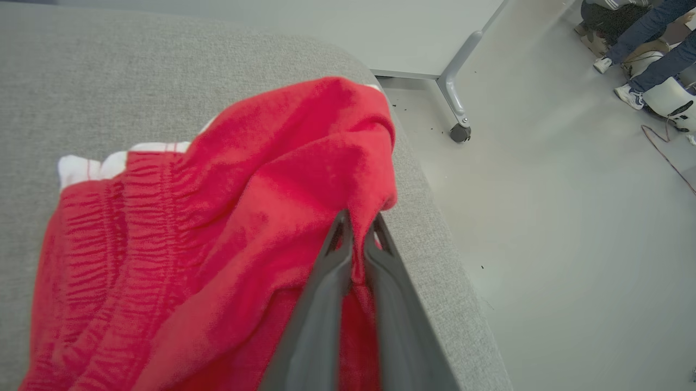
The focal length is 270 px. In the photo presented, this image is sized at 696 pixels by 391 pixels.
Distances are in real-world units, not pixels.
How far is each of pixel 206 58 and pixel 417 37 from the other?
24.57 inches

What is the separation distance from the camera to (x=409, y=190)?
0.689 ft

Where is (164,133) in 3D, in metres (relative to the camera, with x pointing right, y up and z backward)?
(-0.104, 0.034, -0.150)

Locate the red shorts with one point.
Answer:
[245,190]

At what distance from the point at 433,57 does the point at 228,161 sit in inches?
30.35

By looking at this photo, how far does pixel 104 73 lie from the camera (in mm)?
154

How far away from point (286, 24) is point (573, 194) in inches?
40.52

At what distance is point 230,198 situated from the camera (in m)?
0.12

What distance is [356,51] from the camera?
2.108 ft

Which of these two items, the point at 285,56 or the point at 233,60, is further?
the point at 285,56

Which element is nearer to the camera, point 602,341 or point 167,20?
point 167,20

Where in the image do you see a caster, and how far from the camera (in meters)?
[459, 132], 0.802 meters

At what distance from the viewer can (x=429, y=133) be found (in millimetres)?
792

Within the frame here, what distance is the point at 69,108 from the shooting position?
0.14m

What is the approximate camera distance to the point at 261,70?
200 millimetres

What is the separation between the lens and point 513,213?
75.2 cm

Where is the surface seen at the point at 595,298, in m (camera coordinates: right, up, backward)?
(0.678, -0.287, -0.707)

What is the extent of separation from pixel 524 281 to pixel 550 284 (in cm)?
9.0

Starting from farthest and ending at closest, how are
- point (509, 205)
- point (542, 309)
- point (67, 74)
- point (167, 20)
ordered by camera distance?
point (509, 205) → point (542, 309) → point (167, 20) → point (67, 74)
